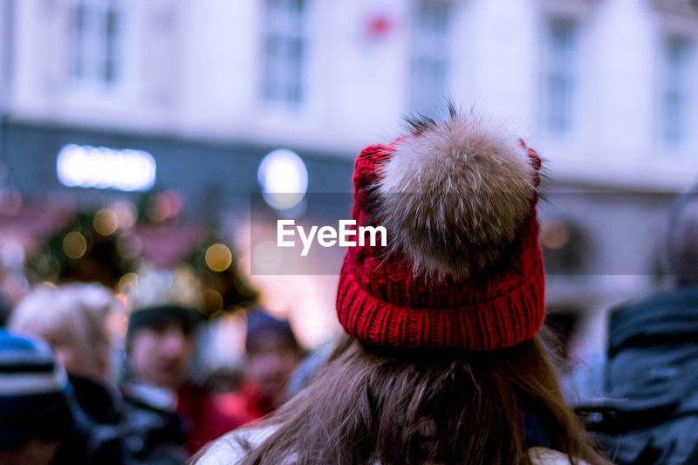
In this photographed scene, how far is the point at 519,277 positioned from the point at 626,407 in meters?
0.82

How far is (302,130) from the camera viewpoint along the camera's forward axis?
17921 millimetres

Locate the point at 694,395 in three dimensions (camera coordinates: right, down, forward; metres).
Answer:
(0.69, 0.33, 2.25)

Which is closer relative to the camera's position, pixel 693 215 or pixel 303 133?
pixel 693 215

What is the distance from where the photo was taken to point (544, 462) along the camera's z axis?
1.49 meters

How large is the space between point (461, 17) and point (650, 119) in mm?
4235

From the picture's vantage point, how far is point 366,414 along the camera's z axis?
4.84 feet

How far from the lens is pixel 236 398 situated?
5688mm

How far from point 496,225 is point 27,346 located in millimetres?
1722

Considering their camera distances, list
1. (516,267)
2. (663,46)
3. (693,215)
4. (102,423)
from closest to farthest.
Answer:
(516,267) → (693,215) → (102,423) → (663,46)

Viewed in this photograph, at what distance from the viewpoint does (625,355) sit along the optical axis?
8.13 feet

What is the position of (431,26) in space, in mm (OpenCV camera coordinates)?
(1407, -3514, 19469)

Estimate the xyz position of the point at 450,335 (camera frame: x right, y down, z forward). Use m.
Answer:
(0.13, 0.14, 1.50)

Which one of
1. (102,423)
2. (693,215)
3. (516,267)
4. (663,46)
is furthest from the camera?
(663,46)

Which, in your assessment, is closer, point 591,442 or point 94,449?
point 591,442

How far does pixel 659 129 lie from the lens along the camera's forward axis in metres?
21.3

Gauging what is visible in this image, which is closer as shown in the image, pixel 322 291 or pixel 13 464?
pixel 13 464

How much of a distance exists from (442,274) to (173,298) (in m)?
5.26

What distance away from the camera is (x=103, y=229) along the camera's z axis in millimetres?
10100

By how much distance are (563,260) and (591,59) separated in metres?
3.67

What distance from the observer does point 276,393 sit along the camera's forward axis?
5036 mm

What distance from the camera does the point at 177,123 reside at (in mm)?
17091

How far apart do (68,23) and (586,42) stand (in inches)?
362
